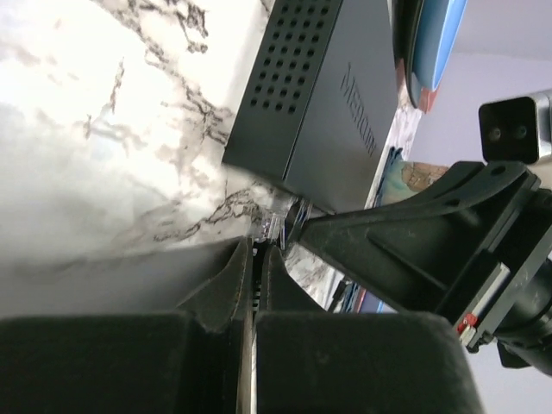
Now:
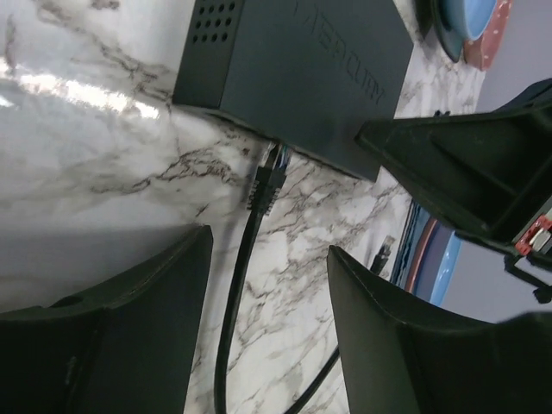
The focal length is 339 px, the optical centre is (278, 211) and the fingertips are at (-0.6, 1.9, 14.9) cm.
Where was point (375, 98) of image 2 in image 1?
[370, 152]
